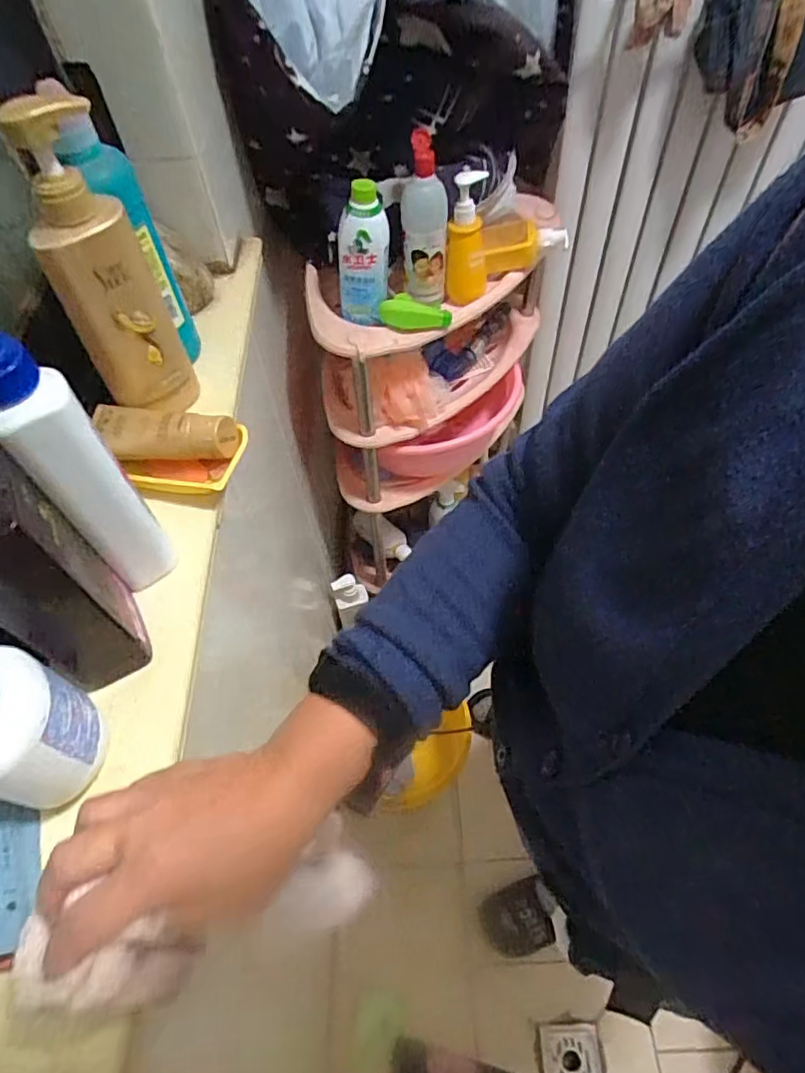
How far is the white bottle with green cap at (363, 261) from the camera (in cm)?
77.7
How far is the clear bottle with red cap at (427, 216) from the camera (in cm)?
79.7
